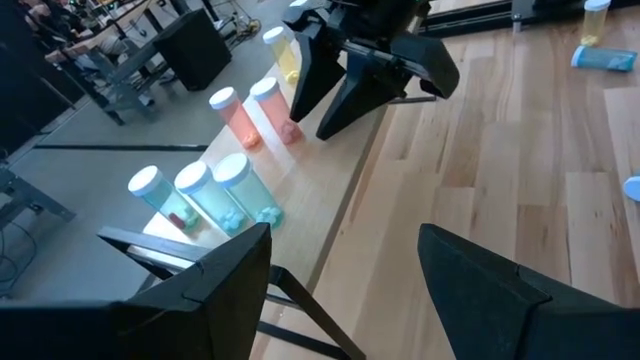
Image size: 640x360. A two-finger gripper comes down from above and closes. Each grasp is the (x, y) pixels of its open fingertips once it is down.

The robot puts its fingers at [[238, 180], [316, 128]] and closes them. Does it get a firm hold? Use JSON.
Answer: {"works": false, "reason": "finger_hits_object"}

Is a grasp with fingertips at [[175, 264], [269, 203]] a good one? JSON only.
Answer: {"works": false, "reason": "slips"}

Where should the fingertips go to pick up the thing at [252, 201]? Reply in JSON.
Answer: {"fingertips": [[183, 225], [278, 162]]}

